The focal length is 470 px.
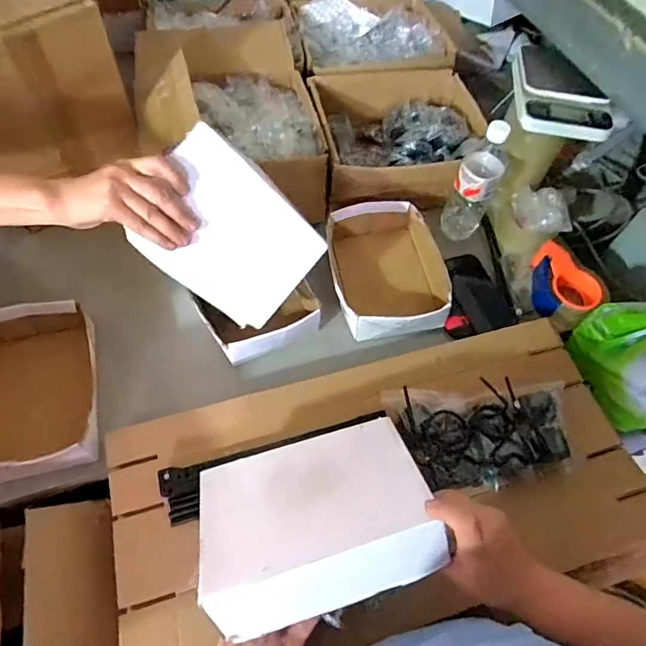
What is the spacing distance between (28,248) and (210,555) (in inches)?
24.14

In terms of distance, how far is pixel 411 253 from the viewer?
851mm

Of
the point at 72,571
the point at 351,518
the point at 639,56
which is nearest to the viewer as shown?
the point at 351,518

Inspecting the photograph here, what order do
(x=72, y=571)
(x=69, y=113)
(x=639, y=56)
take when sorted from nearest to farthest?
(x=72, y=571) → (x=639, y=56) → (x=69, y=113)

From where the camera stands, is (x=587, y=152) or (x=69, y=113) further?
(x=587, y=152)

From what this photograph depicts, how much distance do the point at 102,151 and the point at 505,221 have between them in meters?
0.764

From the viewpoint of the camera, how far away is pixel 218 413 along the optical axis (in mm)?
640

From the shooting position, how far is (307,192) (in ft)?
2.915

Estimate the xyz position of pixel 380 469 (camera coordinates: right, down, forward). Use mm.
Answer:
(58, 148, 472)

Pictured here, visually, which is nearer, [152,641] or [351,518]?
[351,518]

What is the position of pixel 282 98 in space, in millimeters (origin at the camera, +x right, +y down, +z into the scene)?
(-84, -458, 956)

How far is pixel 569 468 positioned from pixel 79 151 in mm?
935

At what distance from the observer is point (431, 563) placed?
0.425 meters

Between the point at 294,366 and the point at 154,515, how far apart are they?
1.025 ft

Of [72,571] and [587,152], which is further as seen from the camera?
[587,152]

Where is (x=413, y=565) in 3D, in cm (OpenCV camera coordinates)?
(8.2, 22.1, 42.7)

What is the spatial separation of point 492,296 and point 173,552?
624 mm

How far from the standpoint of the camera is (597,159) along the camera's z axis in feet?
3.392

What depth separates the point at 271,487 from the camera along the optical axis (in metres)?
0.483

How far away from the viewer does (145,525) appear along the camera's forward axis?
22.31 inches

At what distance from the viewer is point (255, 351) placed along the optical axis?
0.697 meters

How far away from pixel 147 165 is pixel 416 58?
31.06 inches

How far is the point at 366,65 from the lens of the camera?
1.071 metres
